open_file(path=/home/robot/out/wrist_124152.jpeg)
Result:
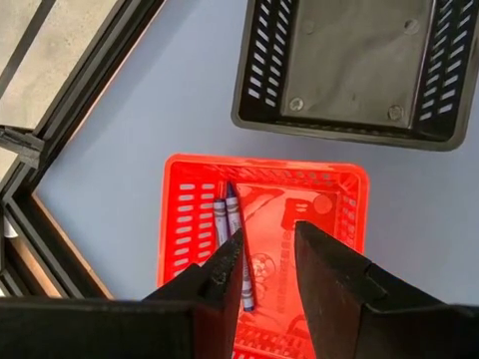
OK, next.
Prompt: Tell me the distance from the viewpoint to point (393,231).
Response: The camera sees point (393,231) at a depth of 20.6cm.

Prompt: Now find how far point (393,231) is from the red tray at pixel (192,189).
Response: The distance separating the red tray at pixel (192,189) and point (393,231) is roughly 13.2cm.

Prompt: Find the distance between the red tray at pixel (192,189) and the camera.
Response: Along the camera's viewing axis, the red tray at pixel (192,189) is 21.5cm out.

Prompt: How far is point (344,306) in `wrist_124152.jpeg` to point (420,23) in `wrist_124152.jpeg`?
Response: Point (420,23) in `wrist_124152.jpeg` lies at a distance from point (344,306) in `wrist_124152.jpeg` of about 19.7cm.

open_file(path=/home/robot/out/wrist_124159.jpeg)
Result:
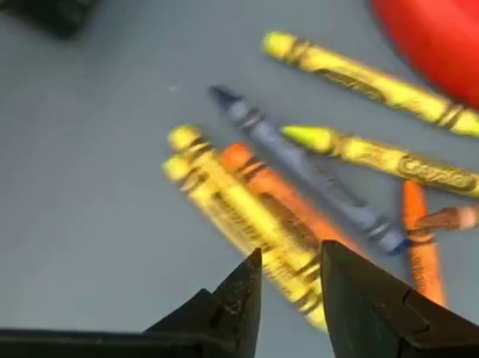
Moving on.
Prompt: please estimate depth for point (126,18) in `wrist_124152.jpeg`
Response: The distance between the lens and point (126,18) in `wrist_124152.jpeg` is 25.3cm.

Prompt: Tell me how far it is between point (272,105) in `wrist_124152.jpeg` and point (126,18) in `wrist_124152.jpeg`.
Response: The distance from point (272,105) in `wrist_124152.jpeg` to point (126,18) in `wrist_124152.jpeg` is 14.2cm.

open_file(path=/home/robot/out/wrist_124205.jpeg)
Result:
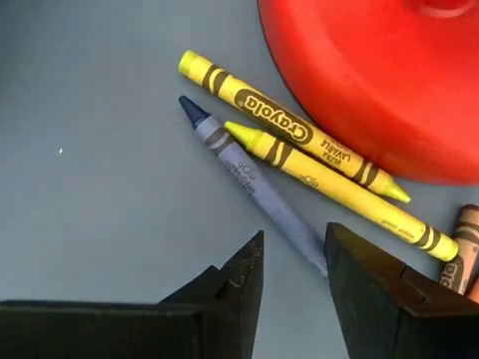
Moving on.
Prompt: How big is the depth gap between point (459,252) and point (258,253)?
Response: The camera's distance to point (459,252) is greater than its distance to point (258,253) by 2.6cm.

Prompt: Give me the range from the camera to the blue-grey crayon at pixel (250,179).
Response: The blue-grey crayon at pixel (250,179) is at a depth of 10.7cm.

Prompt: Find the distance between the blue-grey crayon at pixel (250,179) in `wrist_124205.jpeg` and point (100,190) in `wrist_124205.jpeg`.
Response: The straight-line distance between the blue-grey crayon at pixel (250,179) in `wrist_124205.jpeg` and point (100,190) in `wrist_124205.jpeg` is 5.0cm.

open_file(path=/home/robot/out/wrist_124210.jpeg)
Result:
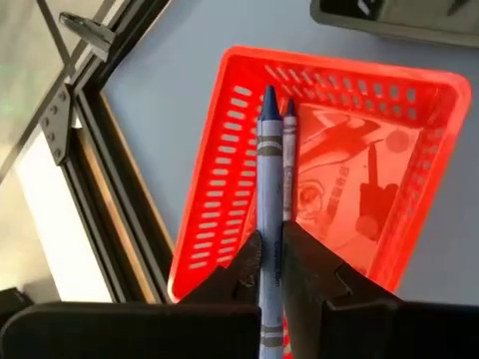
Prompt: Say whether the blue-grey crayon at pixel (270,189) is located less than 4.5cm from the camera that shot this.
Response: No

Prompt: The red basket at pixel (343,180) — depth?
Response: The distance between the lens and the red basket at pixel (343,180) is 19.7cm.

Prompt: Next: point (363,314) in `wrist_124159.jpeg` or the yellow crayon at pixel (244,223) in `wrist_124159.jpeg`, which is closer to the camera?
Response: Measured from the camera, the closer of point (363,314) in `wrist_124159.jpeg` and the yellow crayon at pixel (244,223) in `wrist_124159.jpeg` is point (363,314) in `wrist_124159.jpeg`.

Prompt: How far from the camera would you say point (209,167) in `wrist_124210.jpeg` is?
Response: The distance between the lens and point (209,167) in `wrist_124210.jpeg` is 18.9cm.

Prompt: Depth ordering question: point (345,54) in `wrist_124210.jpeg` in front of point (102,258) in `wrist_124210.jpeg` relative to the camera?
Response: Yes

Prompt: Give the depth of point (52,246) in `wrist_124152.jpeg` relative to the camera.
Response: The z-distance from the camera to point (52,246) in `wrist_124152.jpeg` is 28.5cm.

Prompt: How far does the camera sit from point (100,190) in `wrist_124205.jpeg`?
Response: Looking through the camera, point (100,190) in `wrist_124205.jpeg` is about 11.0cm away.

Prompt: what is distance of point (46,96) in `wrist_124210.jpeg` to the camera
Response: The picture puts point (46,96) in `wrist_124210.jpeg` at a depth of 187.2cm.

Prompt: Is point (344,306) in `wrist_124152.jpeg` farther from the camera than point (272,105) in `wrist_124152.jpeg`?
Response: No

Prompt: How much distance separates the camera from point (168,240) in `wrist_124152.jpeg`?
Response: As far as I can tell, point (168,240) in `wrist_124152.jpeg` is 19.8cm from the camera.

